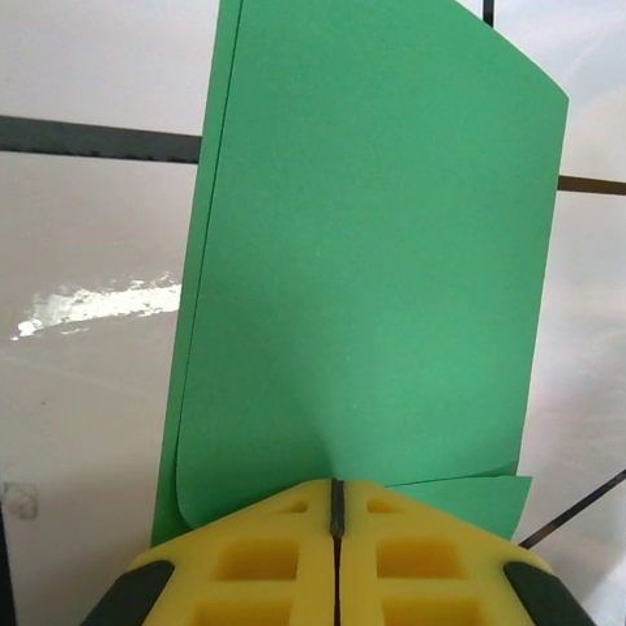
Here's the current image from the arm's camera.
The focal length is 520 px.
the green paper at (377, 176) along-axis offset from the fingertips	3 cm.
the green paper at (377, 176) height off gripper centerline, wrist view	Up 5 cm.
